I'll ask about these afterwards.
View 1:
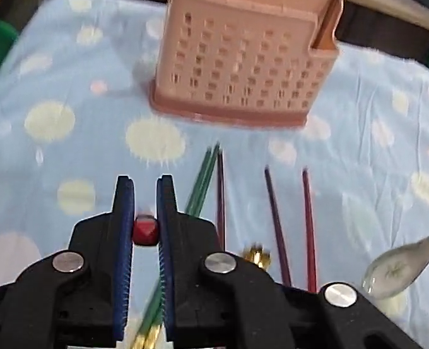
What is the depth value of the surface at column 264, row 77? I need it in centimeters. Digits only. 37.9
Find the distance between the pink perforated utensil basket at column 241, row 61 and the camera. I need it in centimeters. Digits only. 36.1
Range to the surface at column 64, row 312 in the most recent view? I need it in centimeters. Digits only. 7.0
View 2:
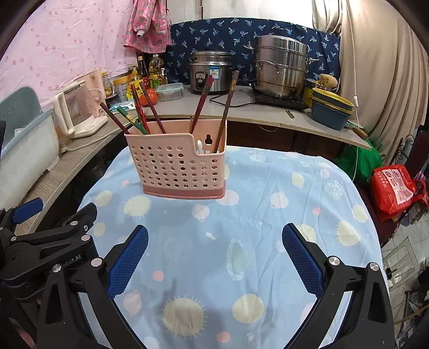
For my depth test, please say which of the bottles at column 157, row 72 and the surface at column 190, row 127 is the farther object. bottles at column 157, row 72
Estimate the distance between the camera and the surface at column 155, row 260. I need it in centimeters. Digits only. 24.0
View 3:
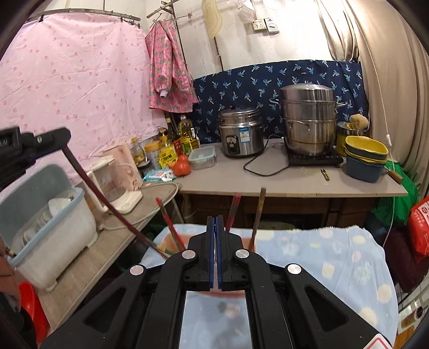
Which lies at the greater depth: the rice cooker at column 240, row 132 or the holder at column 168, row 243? rice cooker
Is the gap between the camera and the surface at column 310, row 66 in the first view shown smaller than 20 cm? no
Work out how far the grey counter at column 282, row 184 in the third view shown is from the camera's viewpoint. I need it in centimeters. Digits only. 61.0
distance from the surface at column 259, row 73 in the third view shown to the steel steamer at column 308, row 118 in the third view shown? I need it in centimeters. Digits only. 49.4
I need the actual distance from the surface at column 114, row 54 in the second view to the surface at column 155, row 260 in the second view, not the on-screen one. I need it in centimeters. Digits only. 116.9
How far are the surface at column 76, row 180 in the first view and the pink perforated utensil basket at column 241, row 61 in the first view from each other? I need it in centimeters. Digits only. 19.0
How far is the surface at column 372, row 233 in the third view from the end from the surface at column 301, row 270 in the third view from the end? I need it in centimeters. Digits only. 9.7
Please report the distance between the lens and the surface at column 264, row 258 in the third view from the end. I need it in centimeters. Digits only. 33.4
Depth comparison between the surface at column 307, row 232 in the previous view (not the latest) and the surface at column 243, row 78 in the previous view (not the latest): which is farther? surface at column 243, row 78 in the previous view (not the latest)
